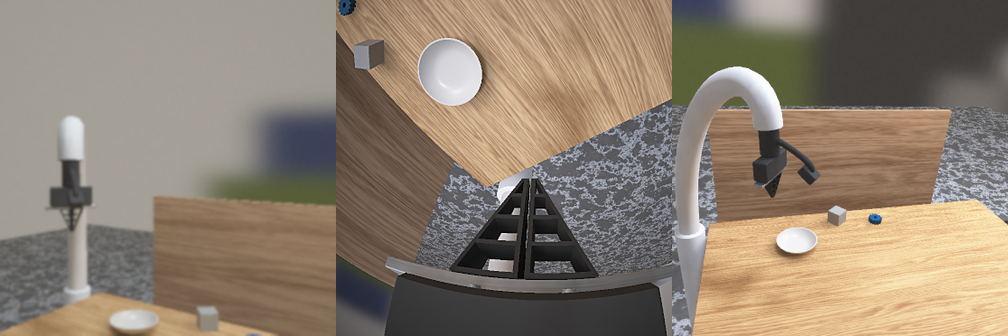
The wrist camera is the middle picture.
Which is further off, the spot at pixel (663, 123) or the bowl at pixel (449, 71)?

spot at pixel (663, 123)

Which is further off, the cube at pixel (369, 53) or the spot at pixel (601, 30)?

cube at pixel (369, 53)

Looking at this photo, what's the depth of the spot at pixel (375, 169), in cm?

65

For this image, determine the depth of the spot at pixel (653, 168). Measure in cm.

128

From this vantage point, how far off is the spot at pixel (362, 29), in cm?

31

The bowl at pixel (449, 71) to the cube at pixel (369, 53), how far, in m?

0.18

